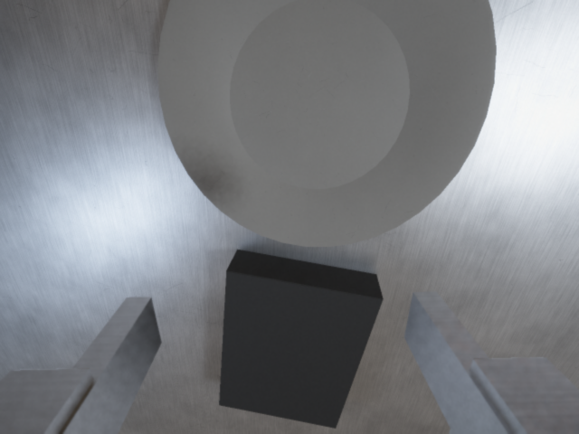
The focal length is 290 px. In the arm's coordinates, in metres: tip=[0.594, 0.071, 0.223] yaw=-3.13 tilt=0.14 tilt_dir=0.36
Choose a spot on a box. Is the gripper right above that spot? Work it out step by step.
Box: pixel (294, 335)
Spot straight below the gripper: (306, 184)
Gap right in the image ~ -0.006 m
Gap up in the image ~ -0.139 m
Image right, in the arm's axes = (cos(yaw), sin(yaw)) = (cos(-3.13), sin(-3.13)) = (-1.000, -0.012)
Image up, in the arm's axes = (-sin(yaw), cos(yaw)) = (0.012, -1.000)
Move = gap right * image right + gap up * image up = -0.006 * (-1.000, -0.012) + (-0.139) * (0.012, -1.000) = (0.004, 0.139) m
New position = tip + move = (0.594, 0.071) + (0.004, 0.139) = (0.598, 0.210) m
Distance to move = sqrt(0.004**2 + 0.139**2) = 0.139 m
Lined up (within 0.02 m)? 0.139 >= 0.02, so no
